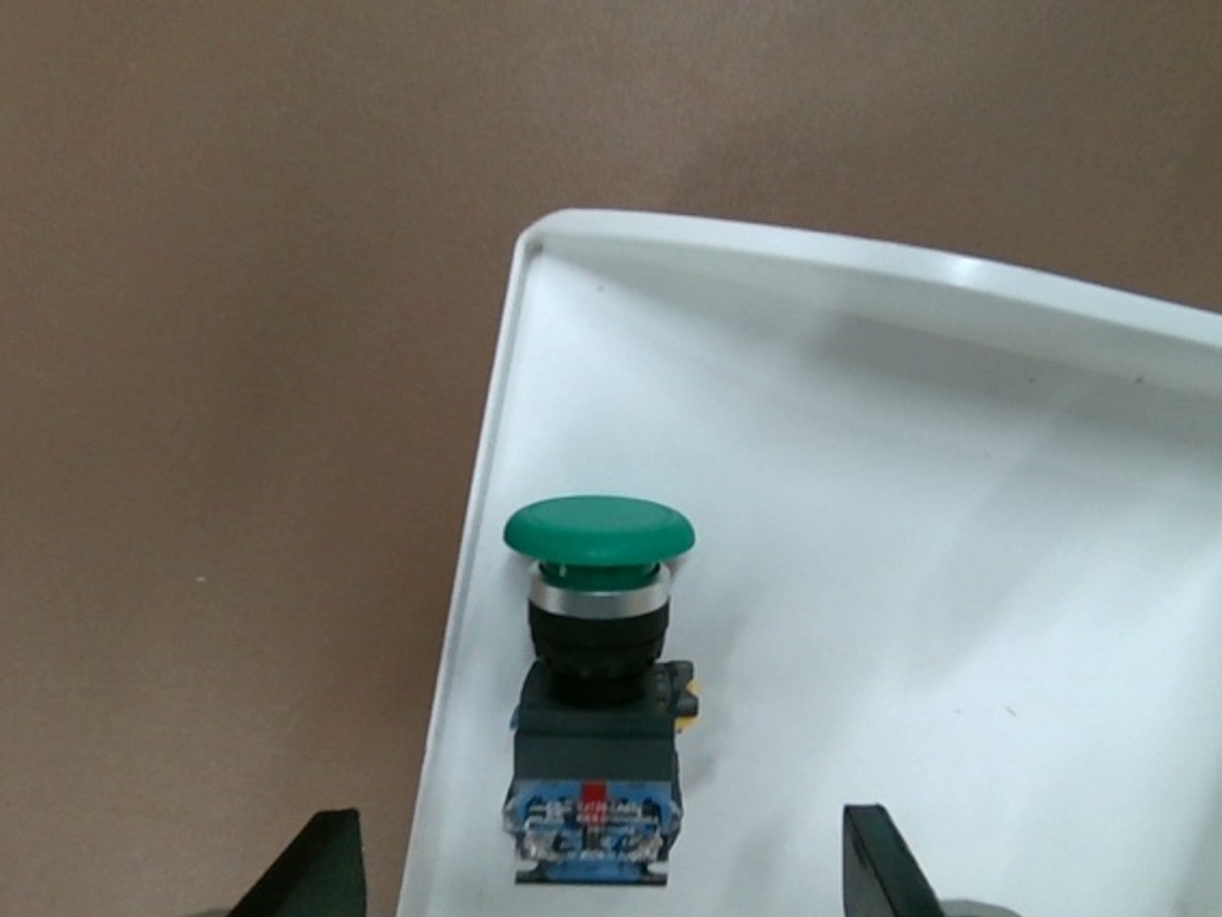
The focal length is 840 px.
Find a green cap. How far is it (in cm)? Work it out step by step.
Position in the image: (597, 543)
Edge pixels: (508, 542), (693, 542)
Span in pixels = 693 − 508 = 185 px
Real span ≈ 3.7 cm
Distance from the camera = focal length × real span ÷ span in pixels = 840 × 3.7 ÷ 185 = 16.8 cm
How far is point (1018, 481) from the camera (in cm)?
18.7
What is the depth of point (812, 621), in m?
0.192
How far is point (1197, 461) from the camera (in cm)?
18.6
